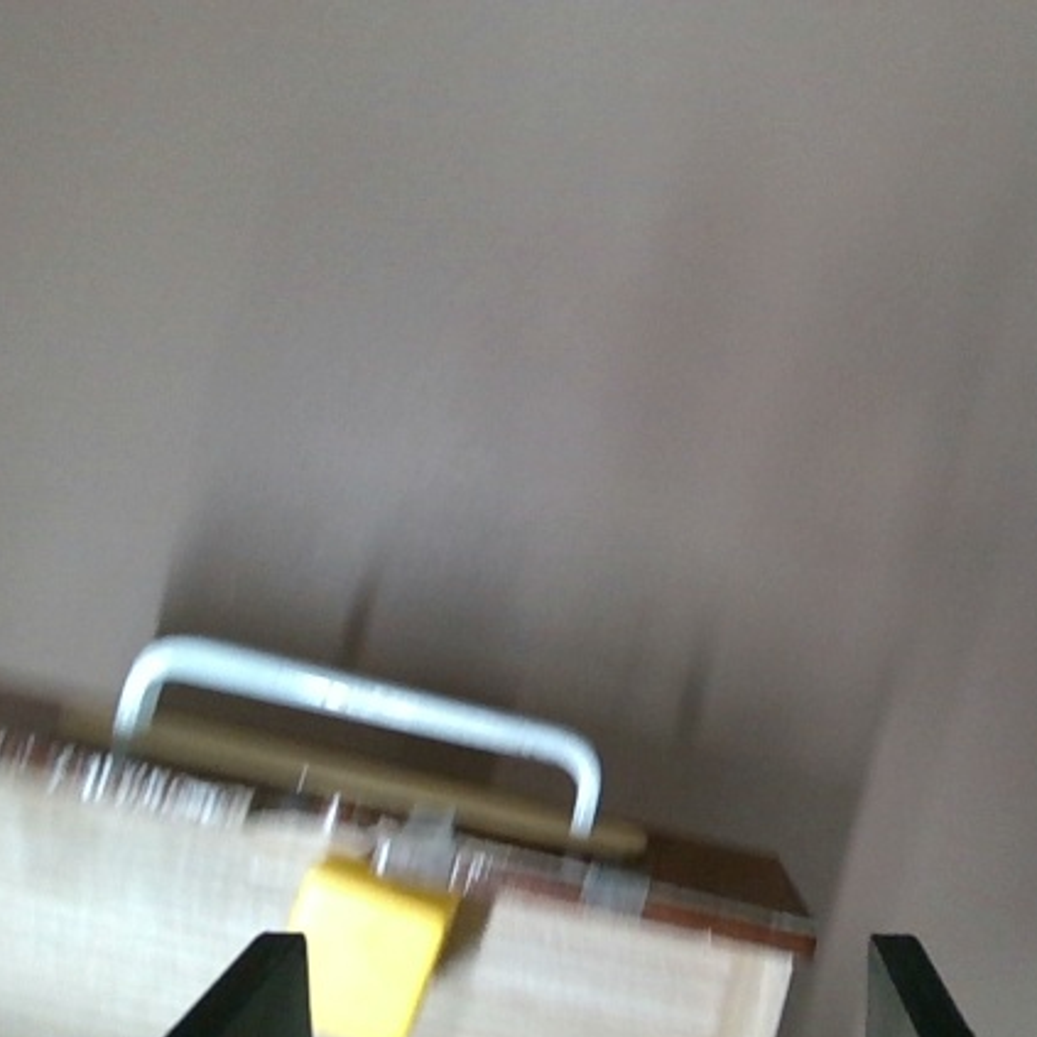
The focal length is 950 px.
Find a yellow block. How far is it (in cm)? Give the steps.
Location: (373, 949)
Endpoints: (304, 936), (429, 980)
Size in pixels = √((429 − 304)² + (980 − 936)²) = 133 px
Actual size ≈ 4.4 cm
Distance from the camera = focal length × actual size / size in pixels = 950 × 4.4 / 133 = 31.4 cm
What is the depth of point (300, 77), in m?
0.442
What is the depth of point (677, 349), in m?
0.460
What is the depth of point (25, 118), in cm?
44.1
